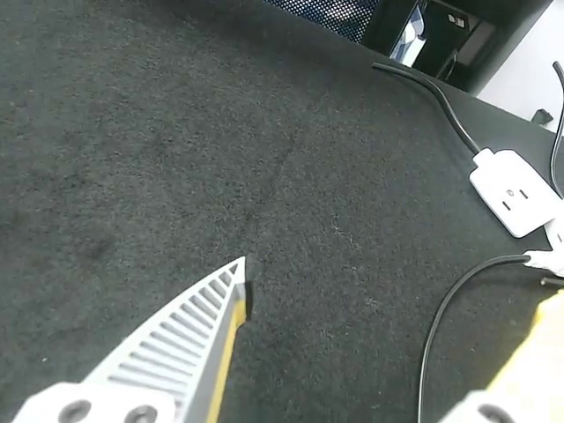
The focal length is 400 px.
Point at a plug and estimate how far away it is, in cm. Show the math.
Pixel: (523, 202)
Edge pixels: (482, 151), (543, 225)
Apparent size = sqrt((543 - 482)**2 + (225 - 151)**2) = 96 px
Actual size ~ 5.8 cm
Depth = focal length * actual size / apparent size = 400 * 5.8 / 96 = 24.2 cm
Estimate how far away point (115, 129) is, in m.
0.213
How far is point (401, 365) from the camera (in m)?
0.178
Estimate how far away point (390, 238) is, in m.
0.220
